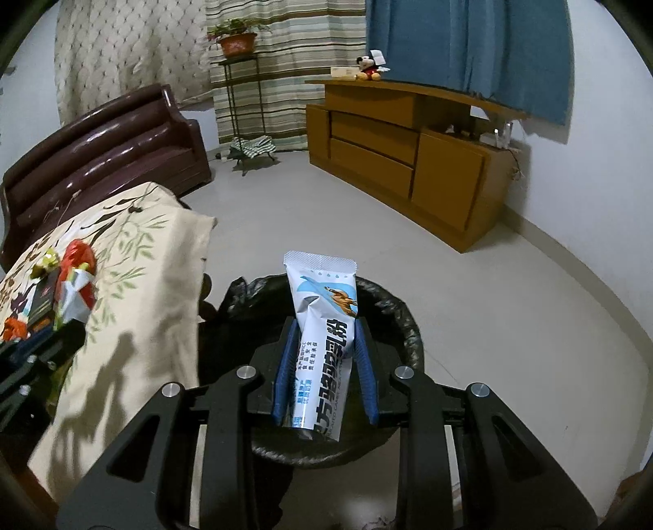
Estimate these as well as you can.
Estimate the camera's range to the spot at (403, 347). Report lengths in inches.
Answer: 10 in.
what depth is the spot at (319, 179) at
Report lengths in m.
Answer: 1.66 m.
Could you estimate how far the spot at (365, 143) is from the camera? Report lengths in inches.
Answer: 50 in.
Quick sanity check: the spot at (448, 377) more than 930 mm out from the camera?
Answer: Nope.
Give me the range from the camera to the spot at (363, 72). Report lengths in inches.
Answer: 45 in.
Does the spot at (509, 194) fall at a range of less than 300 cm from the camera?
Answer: Yep.
